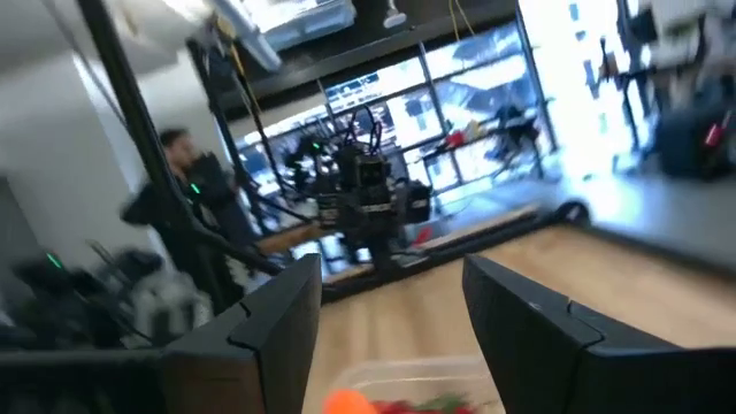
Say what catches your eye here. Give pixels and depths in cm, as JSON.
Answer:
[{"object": "person", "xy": [220, 207], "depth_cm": 198.7}]

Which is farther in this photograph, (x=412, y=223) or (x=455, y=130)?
(x=455, y=130)

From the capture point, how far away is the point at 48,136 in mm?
3109

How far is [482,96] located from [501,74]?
1.070 feet

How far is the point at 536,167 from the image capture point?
169.22 inches

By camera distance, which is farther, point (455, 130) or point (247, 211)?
point (455, 130)

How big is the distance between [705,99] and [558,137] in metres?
1.434

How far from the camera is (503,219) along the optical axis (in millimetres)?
866

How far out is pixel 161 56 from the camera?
364.2cm

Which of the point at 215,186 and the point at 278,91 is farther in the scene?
the point at 278,91

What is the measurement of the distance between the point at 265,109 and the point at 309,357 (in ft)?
14.759

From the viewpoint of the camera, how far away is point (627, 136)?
3.701 meters

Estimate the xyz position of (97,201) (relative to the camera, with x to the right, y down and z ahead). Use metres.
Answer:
(-2.285, -0.035, 3.162)

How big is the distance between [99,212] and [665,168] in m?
4.804

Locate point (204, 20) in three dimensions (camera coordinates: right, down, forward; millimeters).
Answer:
(-1588, -1819, 3650)

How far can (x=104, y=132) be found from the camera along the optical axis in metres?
3.118

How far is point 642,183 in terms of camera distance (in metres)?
3.270

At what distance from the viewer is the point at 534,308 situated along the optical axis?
0.073 metres
